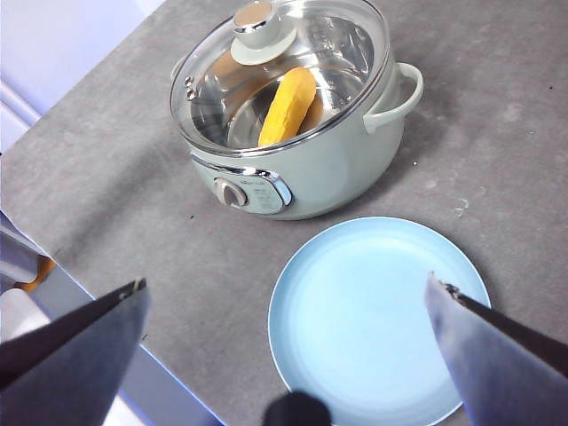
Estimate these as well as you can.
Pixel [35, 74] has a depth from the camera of 1.339 metres.
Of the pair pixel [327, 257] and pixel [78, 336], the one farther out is pixel [327, 257].
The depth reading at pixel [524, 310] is 0.348 metres.
